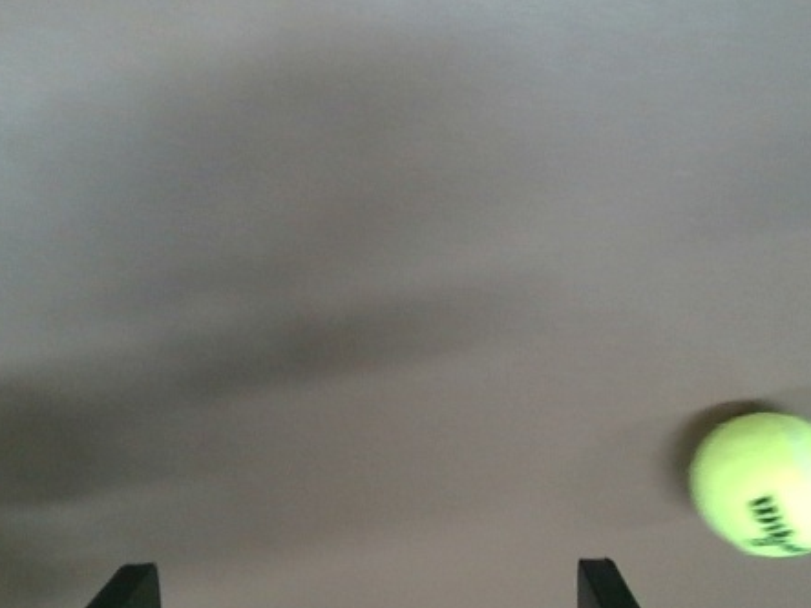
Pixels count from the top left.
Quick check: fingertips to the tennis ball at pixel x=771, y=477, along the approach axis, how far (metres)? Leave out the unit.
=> 0.145
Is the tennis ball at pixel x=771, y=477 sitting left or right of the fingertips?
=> right
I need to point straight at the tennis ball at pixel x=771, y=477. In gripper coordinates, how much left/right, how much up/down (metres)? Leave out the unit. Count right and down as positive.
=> (0.170, 0.029)
